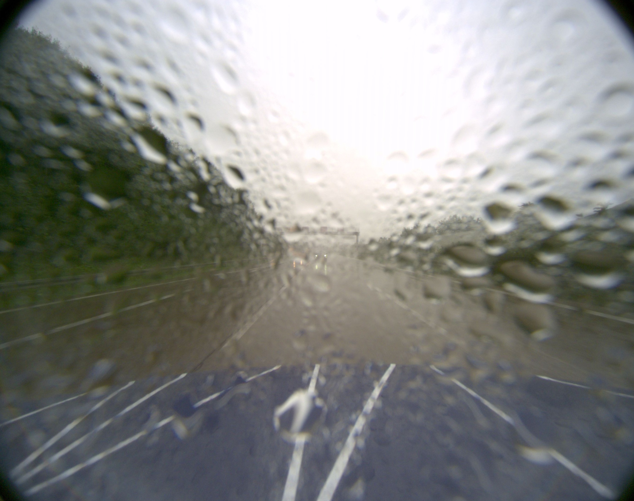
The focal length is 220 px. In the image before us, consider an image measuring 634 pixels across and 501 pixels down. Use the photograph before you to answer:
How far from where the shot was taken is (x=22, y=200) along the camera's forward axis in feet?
35.4

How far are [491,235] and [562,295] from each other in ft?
66.7

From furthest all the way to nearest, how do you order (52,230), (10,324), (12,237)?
(52,230)
(12,237)
(10,324)

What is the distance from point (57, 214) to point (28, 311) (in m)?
11.4

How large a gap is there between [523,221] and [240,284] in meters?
41.2

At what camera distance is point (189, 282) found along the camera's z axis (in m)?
13.1

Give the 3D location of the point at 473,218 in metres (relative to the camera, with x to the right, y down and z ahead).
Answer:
(33.07, -7.44, 47.40)

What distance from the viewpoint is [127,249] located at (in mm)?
16532

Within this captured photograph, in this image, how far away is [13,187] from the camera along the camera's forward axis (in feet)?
39.6

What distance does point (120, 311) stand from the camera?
682cm

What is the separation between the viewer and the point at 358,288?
394 inches

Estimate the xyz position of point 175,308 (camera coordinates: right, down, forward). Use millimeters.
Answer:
(-4509, 1738, 7007)

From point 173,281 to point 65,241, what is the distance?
20.2 feet

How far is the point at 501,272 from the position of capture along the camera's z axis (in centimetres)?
902

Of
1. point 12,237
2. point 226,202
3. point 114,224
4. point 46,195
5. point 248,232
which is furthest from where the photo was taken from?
point 226,202

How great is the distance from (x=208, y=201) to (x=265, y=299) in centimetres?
5757

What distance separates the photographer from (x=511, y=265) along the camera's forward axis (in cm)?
882

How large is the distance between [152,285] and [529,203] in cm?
4721

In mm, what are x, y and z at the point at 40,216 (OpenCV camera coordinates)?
(-14007, -1848, 11214)

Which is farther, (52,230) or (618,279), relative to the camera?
(52,230)

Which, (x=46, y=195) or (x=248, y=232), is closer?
(x=46, y=195)

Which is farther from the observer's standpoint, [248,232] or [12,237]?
[248,232]

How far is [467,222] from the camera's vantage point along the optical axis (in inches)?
1859
